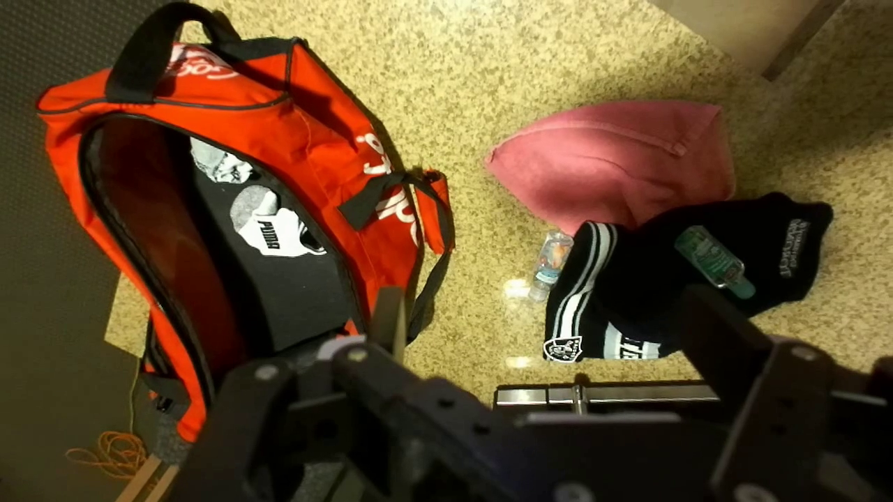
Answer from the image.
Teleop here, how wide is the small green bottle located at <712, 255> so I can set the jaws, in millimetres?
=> roughly 40 mm
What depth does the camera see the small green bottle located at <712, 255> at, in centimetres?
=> Around 58.8 cm.
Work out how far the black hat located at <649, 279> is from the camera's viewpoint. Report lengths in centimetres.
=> It's about 62.2 cm away.
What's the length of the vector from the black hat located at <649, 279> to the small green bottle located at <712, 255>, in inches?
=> Looks like 2.9 in.
